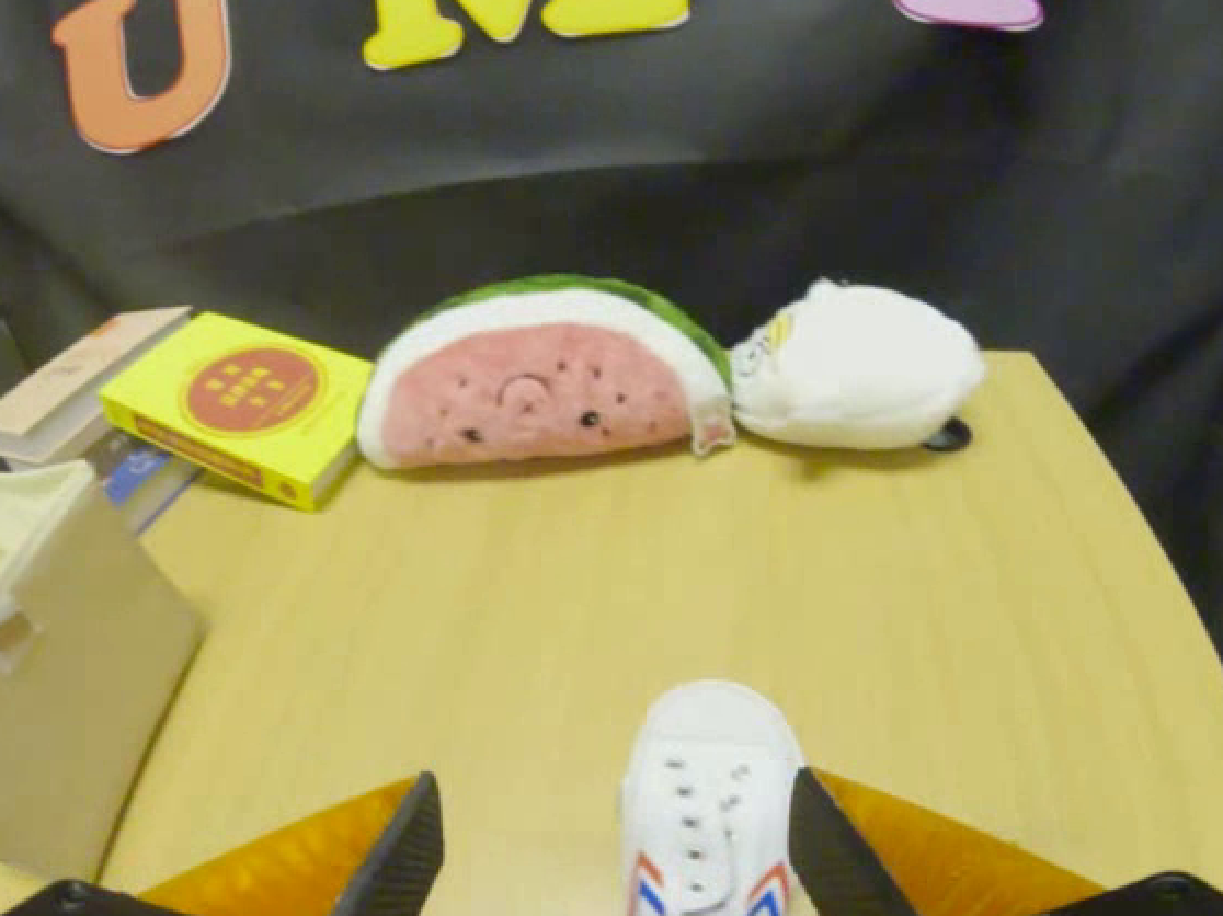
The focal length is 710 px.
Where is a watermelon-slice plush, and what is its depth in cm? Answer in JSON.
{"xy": [557, 367], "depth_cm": 50.0}
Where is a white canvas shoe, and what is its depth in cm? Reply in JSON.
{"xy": [713, 750], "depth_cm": 27.3}
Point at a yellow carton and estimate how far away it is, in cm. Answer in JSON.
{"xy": [235, 393], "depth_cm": 55.5}
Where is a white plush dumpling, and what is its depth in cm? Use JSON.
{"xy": [849, 378], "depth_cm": 46.5}
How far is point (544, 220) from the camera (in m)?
0.71
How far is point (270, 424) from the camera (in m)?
0.54
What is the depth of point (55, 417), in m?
0.52
